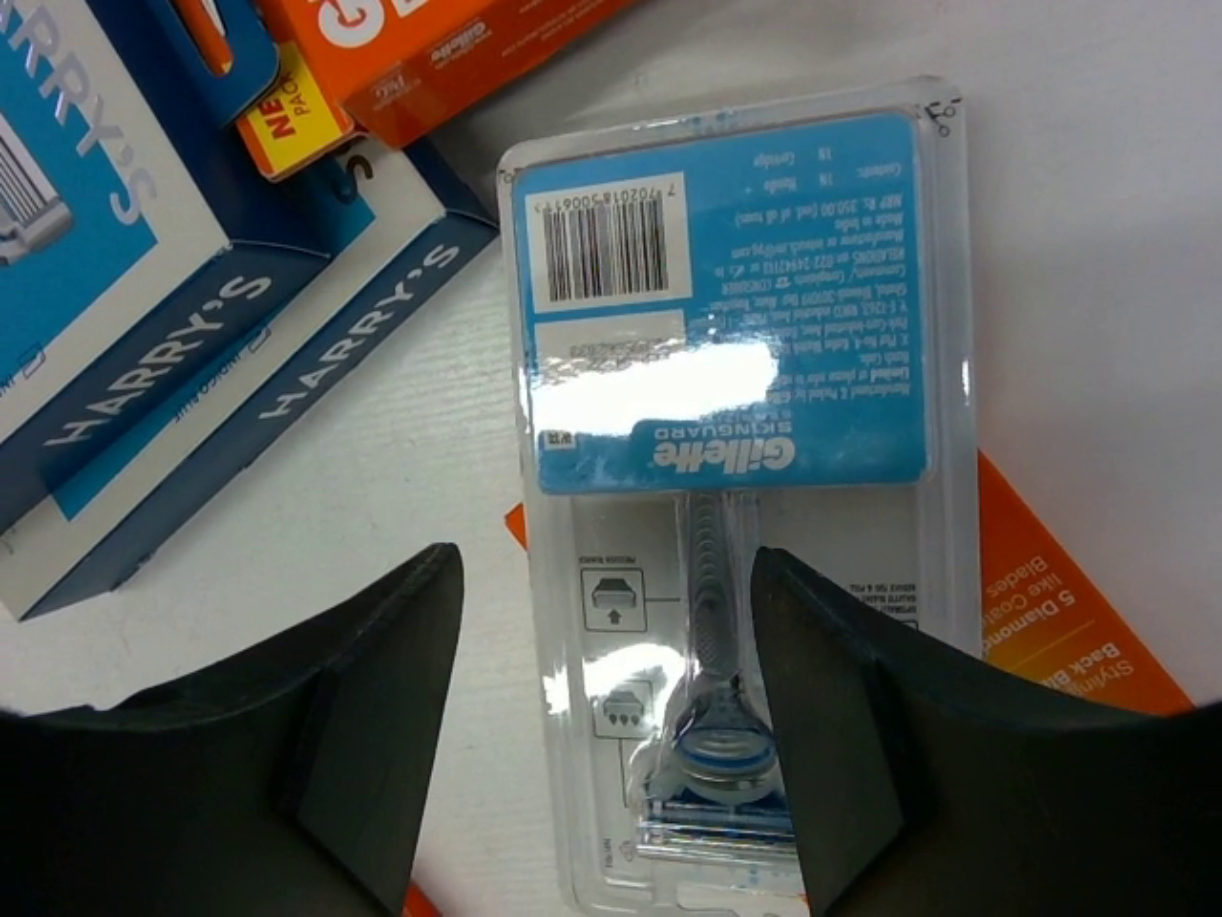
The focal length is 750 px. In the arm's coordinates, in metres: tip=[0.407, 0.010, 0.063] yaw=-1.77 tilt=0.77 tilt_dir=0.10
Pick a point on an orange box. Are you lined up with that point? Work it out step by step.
Orange box: pixel (405, 65)
Spot straight below the gripper: (631, 516)
Offset right in the image: about -0.041 m
Offset up in the image: about 0.096 m
Image right, in the arm's axes = (cos(yaw), sin(yaw)) = (cos(-1.77), sin(-1.77)) = (-0.198, -0.980)
Image up, in the arm's axes = (-sin(yaw), cos(yaw)) = (0.980, -0.198)
Move = offset right * image right + offset up * image up = -0.041 * (-0.198, -0.980) + 0.096 * (0.980, -0.198) = (0.102, 0.021) m
New position = tip + move = (0.407, 0.010) + (0.102, 0.021) = (0.509, 0.031) m
Distance to move = sqrt(0.102^2 + 0.021^2) = 0.104 m
Lined up (within 0.02 m)? 0.104 >= 0.02, so no
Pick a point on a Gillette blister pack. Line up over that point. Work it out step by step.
Gillette blister pack: pixel (745, 291)
Spot straight below the gripper: (631, 516)
Offset right in the image: about 0.026 m
Offset up in the image: about 0.051 m
Image right, in the arm's axes = (cos(yaw), sin(yaw)) = (cos(-1.77), sin(-1.77)) = (-0.198, -0.980)
Image up, in the arm's axes = (-sin(yaw), cos(yaw)) = (0.980, -0.198)
Move = offset right * image right + offset up * image up = 0.026 * (-0.198, -0.980) + 0.051 * (0.980, -0.198) = (0.045, -0.036) m
New position = tip + move = (0.407, 0.010) + (0.045, -0.036) = (0.452, -0.026) m
Distance to move = sqrt(0.045^2 + (-0.036)^2) = 0.058 m
Lined up already (within 0.02 m)? 0.058 >= 0.02, so no
